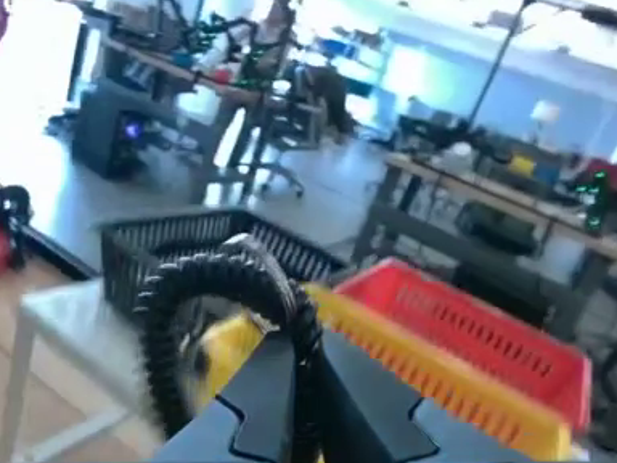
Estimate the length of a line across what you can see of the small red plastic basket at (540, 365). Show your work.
Physical span ≈ 15.4 cm
Edge pixels: (368, 269), (589, 397)
Apparent span = sqrt((589 - 368)^2 + (397 - 269)^2) = 255 px
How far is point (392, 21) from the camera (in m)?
3.692
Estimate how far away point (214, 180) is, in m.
3.602
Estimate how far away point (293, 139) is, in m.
3.963
